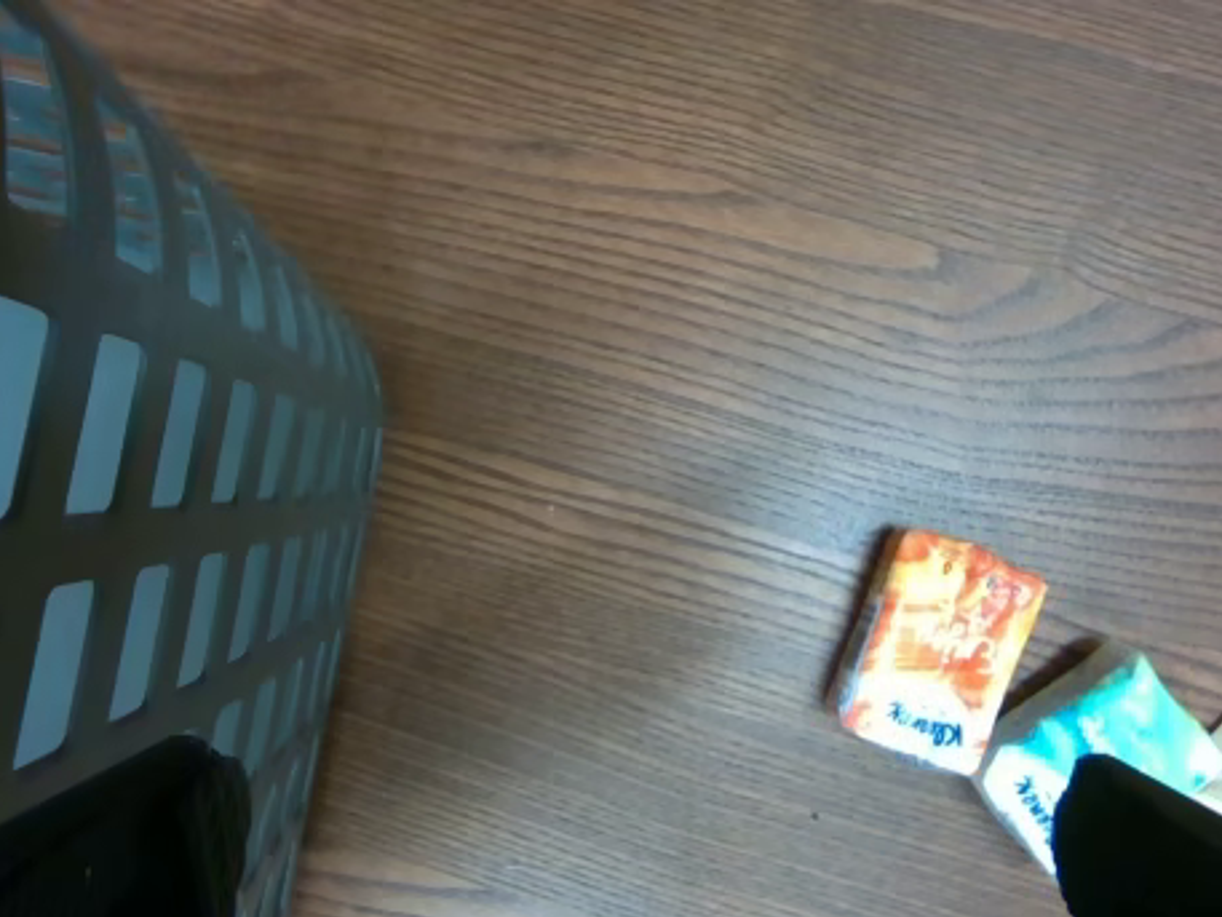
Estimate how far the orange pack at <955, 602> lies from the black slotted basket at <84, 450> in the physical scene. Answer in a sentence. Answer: My estimate is 26.8cm.
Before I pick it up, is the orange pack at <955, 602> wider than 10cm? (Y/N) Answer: N
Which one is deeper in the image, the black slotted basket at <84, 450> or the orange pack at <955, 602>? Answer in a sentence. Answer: The orange pack is the farther one.
